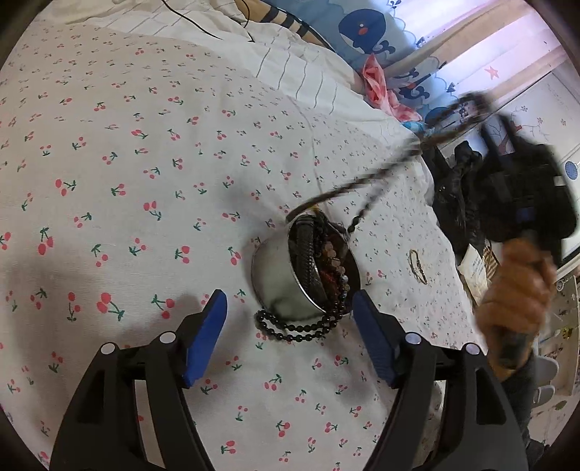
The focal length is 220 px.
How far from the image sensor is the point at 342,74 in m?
0.69

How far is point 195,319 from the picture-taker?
88 mm

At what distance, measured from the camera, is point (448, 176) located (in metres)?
0.73

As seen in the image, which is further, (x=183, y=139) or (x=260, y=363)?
(x=183, y=139)

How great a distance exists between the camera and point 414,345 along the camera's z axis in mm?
70

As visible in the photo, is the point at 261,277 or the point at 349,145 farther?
the point at 349,145

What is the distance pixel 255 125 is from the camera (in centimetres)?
27.5

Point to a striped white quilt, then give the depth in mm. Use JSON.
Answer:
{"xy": [297, 57], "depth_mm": 427}

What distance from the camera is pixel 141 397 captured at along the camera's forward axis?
8.5 centimetres

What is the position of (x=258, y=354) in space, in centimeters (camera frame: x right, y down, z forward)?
(-2.2, 8.7, 14.8)

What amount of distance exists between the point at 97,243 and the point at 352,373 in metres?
0.25

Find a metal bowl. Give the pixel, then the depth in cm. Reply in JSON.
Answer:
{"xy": [275, 286], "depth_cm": 16.8}

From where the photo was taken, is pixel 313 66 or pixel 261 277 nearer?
pixel 261 277

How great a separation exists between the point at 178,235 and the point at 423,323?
42.4 cm

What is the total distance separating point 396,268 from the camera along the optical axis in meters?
0.34

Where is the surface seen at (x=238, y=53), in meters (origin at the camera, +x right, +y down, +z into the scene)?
(-0.098, -0.365, 0.326)

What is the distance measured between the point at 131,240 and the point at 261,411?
153 millimetres

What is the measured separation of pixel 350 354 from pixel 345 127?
472mm

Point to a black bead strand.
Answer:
(297, 328)

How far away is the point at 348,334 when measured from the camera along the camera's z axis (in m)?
0.22
